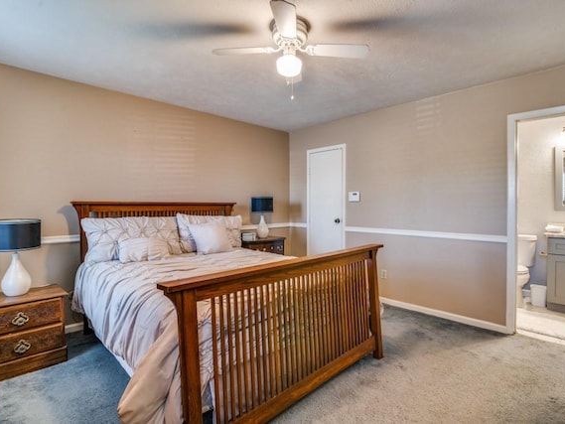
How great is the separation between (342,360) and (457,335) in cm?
146

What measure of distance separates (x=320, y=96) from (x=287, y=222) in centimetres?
224

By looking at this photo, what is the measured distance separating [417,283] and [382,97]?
7.11 ft

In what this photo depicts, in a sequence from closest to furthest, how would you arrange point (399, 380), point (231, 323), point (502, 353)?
point (231, 323), point (399, 380), point (502, 353)

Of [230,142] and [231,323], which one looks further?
[230,142]

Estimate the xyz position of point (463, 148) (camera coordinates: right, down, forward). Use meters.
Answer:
(1.90, -0.67, 3.20)

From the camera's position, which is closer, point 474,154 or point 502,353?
point 502,353

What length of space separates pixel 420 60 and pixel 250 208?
2.87 m

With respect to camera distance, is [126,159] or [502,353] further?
[126,159]

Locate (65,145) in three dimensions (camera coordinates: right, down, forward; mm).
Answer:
(-2082, -638, 3049)

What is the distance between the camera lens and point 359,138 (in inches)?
162

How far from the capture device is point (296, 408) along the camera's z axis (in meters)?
1.89

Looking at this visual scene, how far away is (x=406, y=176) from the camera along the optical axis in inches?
144

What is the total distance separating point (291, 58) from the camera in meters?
1.95

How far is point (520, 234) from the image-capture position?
4123 mm

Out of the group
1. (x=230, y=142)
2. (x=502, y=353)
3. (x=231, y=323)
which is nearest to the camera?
(x=231, y=323)

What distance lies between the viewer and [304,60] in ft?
8.42

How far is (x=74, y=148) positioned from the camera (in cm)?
311

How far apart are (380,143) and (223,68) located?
7.03ft

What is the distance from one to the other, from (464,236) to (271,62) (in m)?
2.58

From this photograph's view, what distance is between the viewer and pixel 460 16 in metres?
1.94

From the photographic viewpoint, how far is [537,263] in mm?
3994

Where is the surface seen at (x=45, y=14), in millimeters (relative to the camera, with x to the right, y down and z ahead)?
(-1500, -1251, 2017)
